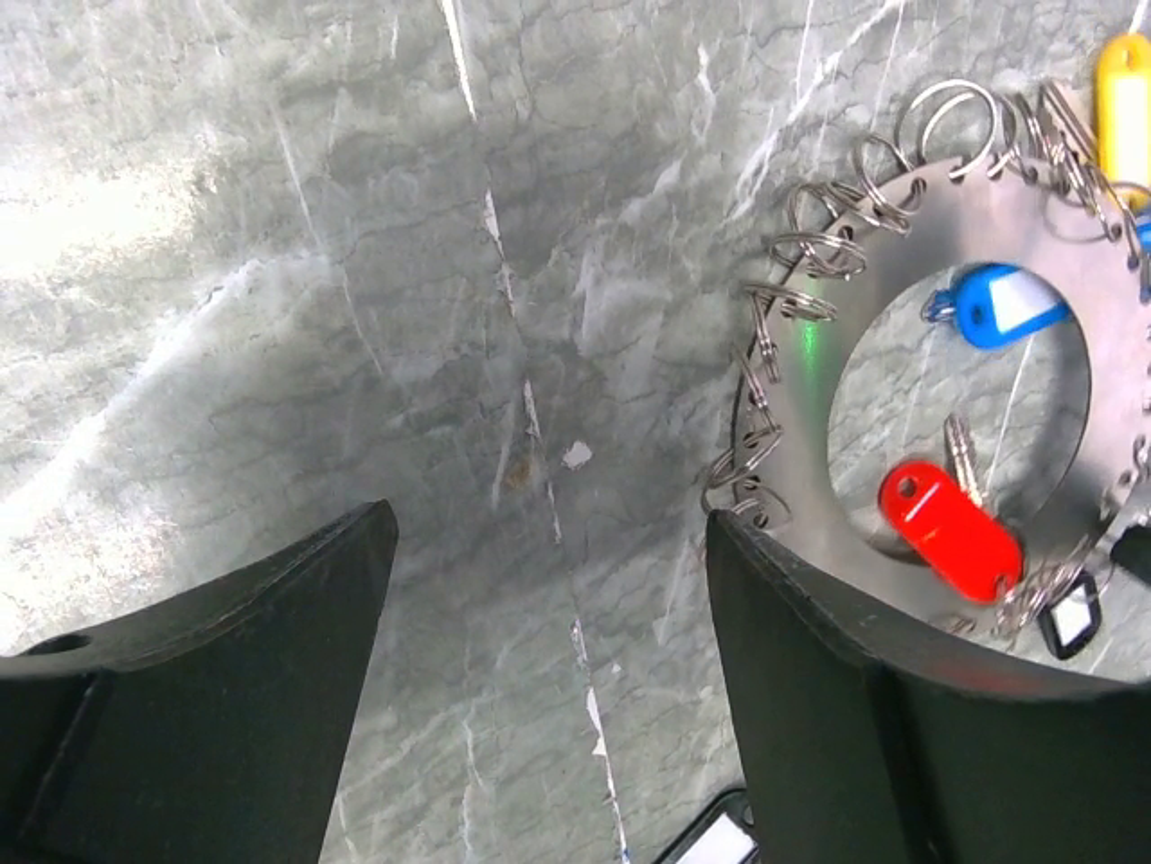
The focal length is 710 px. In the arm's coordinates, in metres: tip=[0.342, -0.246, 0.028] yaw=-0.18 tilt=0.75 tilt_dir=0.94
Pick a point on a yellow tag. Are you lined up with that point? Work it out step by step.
Yellow tag: pixel (1124, 62)
Going straight down, the gripper lands at: (522, 498)
Offset right in the image ≈ 0.172 m
Offset up in the image ≈ 0.110 m
Image right, in the arm's axes = (cos(yaw), sin(yaw)) = (cos(-0.18), sin(-0.18)) = (0.984, -0.179)
Image up, in the arm's axes = (-sin(yaw), cos(yaw)) = (0.179, 0.984)
Move = offset right × image right + offset up × image up = 0.172 × (0.984, -0.179) + 0.110 × (0.179, 0.984) = (0.189, 0.077) m
Target = tip + move = (0.342, -0.246) + (0.189, 0.077) = (0.531, -0.169) m
Length of the move = √(0.189² + 0.077²) = 0.204 m
Lined up (within 0.02 m)? 0.204 ≥ 0.02, so no
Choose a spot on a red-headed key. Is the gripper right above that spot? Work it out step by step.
Red-headed key: pixel (977, 557)
Going straight down, the gripper lands at: (522, 498)
Offset right in the image ≈ 0.132 m
Offset up in the image ≈ -0.028 m
Image right, in the arm's axes = (cos(yaw), sin(yaw)) = (cos(-0.18), sin(-0.18)) = (0.984, -0.179)
Image up, in the arm's axes = (-sin(yaw), cos(yaw)) = (0.179, 0.984)
Move = offset right × image right + offset up × image up = 0.132 × (0.984, -0.179) + (-0.028) × (0.179, 0.984) = (0.125, -0.051) m
Target = tip + move = (0.342, -0.246) + (0.125, -0.051) = (0.467, -0.297) m
Length of the move = √(0.125² + (-0.051)²) = 0.135 m
Lined up (within 0.02 m)? 0.135 ≥ 0.02, so no
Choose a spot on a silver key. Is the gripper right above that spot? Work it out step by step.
Silver key: pixel (957, 436)
Going straight down, the gripper lands at: (522, 498)
Offset right in the image ≈ 0.134 m
Offset up in the image ≈ 0.005 m
Image right, in the arm's axes = (cos(yaw), sin(yaw)) = (cos(-0.18), sin(-0.18)) = (0.984, -0.179)
Image up, in the arm's axes = (-sin(yaw), cos(yaw)) = (0.179, 0.984)
Move = offset right × image right + offset up × image up = 0.134 × (0.984, -0.179) + 0.005 × (0.179, 0.984) = (0.133, -0.019) m
Target = tip + move = (0.342, -0.246) + (0.133, -0.019) = (0.475, -0.265) m
Length of the move = √(0.133² + (-0.019)²) = 0.134 m
Lined up (within 0.02 m)? 0.134 ≥ 0.02, so no
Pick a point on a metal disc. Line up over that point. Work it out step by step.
Metal disc: pixel (981, 220)
Going straight down, the gripper lands at: (522, 498)
Offset right in the image ≈ 0.129 m
Offset up in the image ≈ 0.066 m
Image right, in the arm's axes = (cos(yaw), sin(yaw)) = (cos(-0.18), sin(-0.18)) = (0.984, -0.179)
Image up, in the arm's axes = (-sin(yaw), cos(yaw)) = (0.179, 0.984)
Move = offset right × image right + offset up × image up = 0.129 × (0.984, -0.179) + 0.066 × (0.179, 0.984) = (0.139, 0.042) m
Target = tip + move = (0.342, -0.246) + (0.139, 0.042) = (0.481, -0.204) m
Length of the move = √(0.139² + 0.042²) = 0.145 m
Lined up already (within 0.02 m)? 0.145 ≥ 0.02, so no
